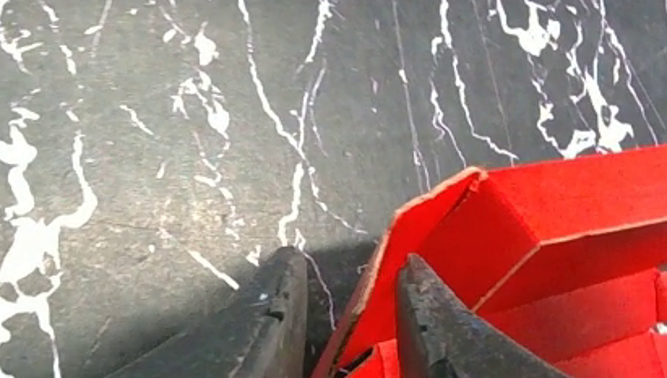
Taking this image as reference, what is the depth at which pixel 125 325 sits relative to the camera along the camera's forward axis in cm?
18.7

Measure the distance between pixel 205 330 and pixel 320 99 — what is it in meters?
0.135

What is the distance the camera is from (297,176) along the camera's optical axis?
0.713 ft

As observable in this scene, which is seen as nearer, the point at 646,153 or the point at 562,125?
the point at 646,153

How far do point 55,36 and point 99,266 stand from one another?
0.064 meters

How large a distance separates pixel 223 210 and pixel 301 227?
25 mm

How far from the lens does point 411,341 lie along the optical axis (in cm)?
11.6

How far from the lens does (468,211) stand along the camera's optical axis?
16.2 cm

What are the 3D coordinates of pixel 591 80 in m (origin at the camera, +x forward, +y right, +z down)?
(0.283, 0.106, -0.044)

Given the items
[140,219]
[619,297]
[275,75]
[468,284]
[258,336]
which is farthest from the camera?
[619,297]

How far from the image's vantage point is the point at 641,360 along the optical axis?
249mm

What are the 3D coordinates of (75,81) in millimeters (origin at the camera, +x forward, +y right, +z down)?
(194, -70, -29)

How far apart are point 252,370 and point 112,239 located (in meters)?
0.114

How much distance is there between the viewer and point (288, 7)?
0.228 m

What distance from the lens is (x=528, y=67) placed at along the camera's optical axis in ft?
0.882

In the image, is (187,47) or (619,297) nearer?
(187,47)

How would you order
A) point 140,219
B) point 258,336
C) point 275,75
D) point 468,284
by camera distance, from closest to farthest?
point 258,336, point 468,284, point 140,219, point 275,75

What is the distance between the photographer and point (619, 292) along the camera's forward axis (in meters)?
0.254

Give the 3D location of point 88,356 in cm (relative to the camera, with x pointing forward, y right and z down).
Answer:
(18.2, -6.3, 4.3)

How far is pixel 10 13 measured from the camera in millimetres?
190

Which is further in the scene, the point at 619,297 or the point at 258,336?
the point at 619,297

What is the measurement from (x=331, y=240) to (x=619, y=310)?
0.114m

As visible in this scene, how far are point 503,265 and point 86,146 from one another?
115 millimetres
